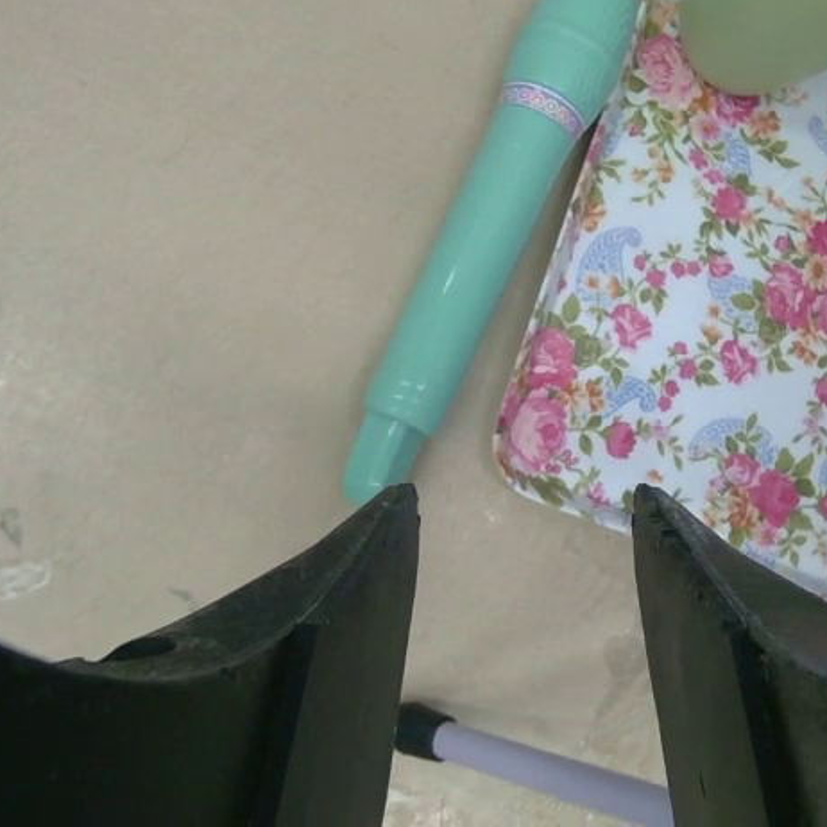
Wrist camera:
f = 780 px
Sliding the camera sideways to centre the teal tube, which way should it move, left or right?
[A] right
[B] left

A

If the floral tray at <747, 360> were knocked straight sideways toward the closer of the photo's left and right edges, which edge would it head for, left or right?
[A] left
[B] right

B

